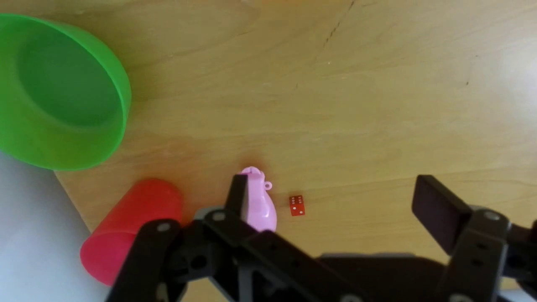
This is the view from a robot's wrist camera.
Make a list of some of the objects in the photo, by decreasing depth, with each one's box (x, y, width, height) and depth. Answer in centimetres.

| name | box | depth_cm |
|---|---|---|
| red die | [289, 195, 16, 21] | 32.5 |
| green plastic bowl | [0, 14, 131, 156] | 27.0 |
| red plastic cup | [80, 179, 102, 107] | 25.0 |

